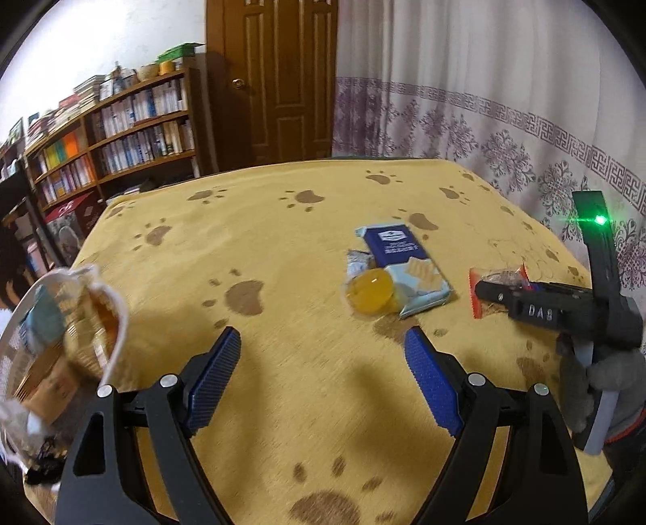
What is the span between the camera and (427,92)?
2.147 ft

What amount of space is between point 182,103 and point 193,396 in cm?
153.7

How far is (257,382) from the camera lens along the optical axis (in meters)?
0.159

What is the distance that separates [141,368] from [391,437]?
19.6 cm

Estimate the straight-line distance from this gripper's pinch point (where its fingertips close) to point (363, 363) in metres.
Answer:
0.066

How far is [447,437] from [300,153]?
1.680m

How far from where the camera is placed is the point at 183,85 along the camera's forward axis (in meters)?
0.953

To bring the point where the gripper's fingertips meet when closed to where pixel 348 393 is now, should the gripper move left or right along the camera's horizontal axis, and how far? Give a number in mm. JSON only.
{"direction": "right", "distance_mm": 20}

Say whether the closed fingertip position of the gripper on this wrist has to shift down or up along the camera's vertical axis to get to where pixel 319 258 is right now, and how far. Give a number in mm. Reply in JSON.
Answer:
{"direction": "up", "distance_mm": 41}

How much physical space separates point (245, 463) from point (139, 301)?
180 mm

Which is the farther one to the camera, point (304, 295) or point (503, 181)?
point (503, 181)

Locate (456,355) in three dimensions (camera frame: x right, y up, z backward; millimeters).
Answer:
(113, -75, -173)

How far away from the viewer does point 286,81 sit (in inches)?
47.88

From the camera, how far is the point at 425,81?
2.103 feet

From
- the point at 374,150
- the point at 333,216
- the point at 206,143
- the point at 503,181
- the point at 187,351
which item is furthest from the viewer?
the point at 206,143

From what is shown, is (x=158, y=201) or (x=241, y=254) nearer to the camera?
(x=241, y=254)

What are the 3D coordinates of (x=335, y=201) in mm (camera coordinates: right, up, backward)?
(21, 90, -345)

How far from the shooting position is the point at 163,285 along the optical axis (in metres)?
0.217

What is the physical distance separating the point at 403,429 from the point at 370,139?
1.296 meters

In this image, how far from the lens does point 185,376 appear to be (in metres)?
0.075

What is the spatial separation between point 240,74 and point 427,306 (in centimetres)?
160.6

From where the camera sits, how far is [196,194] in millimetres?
357

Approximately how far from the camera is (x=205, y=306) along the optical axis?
0.672 ft

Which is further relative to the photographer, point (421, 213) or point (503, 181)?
point (503, 181)

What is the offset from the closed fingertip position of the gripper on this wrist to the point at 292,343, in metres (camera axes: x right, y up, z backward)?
(-0.021, -0.026, -0.055)

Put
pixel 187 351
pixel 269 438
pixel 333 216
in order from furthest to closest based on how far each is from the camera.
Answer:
pixel 333 216 > pixel 187 351 > pixel 269 438

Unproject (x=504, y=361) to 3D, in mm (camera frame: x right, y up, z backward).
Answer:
(162, -86, -163)
